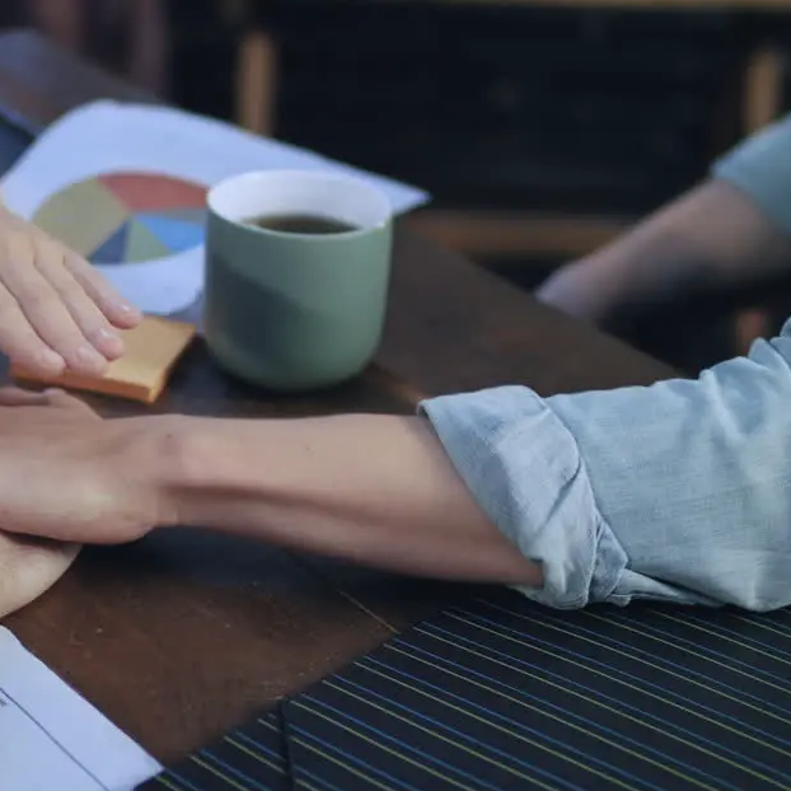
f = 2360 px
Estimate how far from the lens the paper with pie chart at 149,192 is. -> Approximately 127.9 cm.
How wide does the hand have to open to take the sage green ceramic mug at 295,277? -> I'd put it at 10.1 cm.
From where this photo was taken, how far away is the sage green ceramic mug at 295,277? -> 107.1 cm, roughly.
